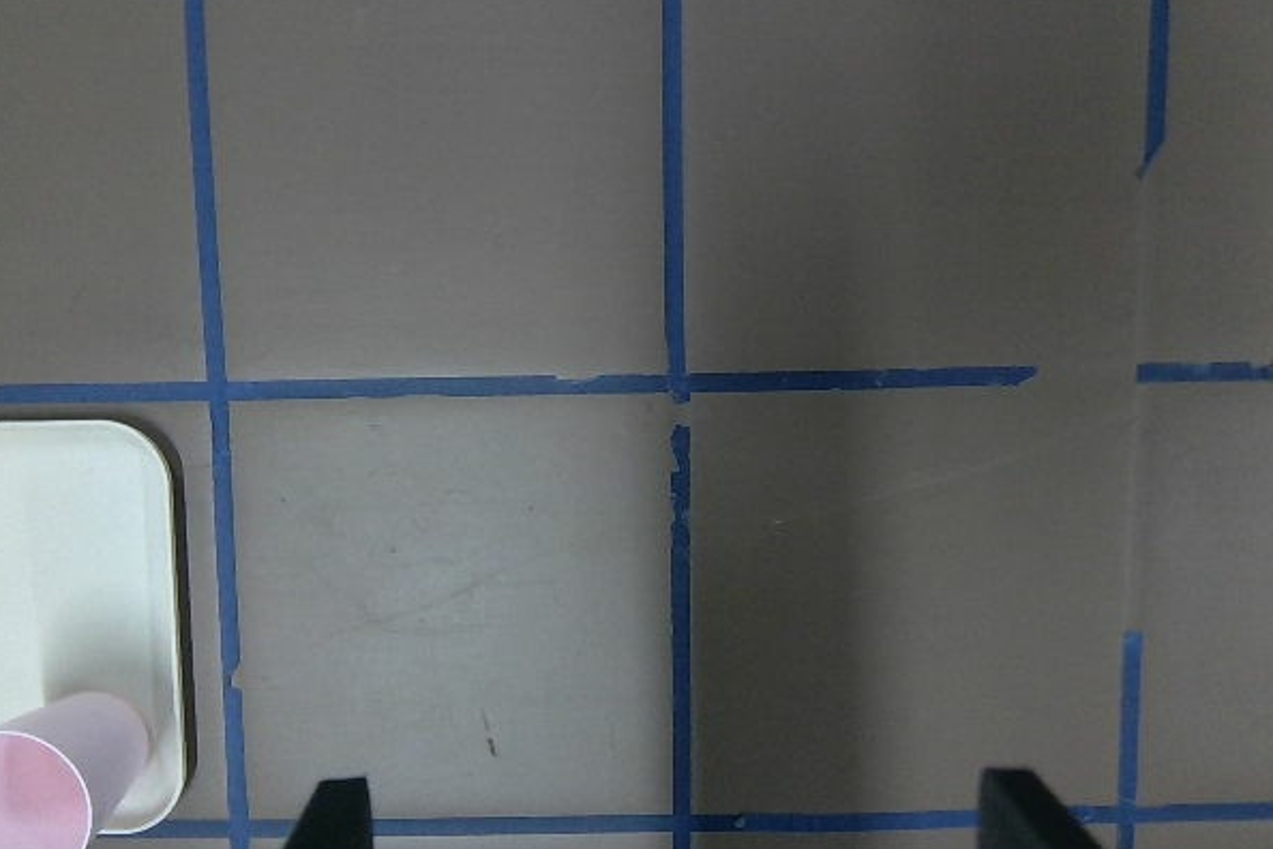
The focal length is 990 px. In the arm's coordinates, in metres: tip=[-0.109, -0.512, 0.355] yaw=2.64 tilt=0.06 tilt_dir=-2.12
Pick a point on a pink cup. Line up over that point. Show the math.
Pink cup: pixel (22, 796)
Spot straight below the gripper: (621, 508)
Offset right in the image ≈ -0.289 m
Offset up in the image ≈ -0.123 m
Image right, in the arm's axes = (cos(yaw), sin(yaw)) = (cos(2.64), sin(2.64)) = (-0.877, 0.481)
Image up, in the arm's axes = (-sin(yaw), cos(yaw)) = (-0.481, -0.877)
Move = offset right · image right + offset up · image up = -0.289 · (-0.877, 0.481) + (-0.123) · (-0.481, -0.877) = (0.313, -0.031) m
Target = tip + move = (-0.109, -0.512) + (0.313, -0.031) = (0.204, -0.543) m
Length of the move = √(0.313² + (-0.031)²) = 0.315 m
Lined up before moving (within 0.02 m)? 0.315 ≥ 0.02, so no
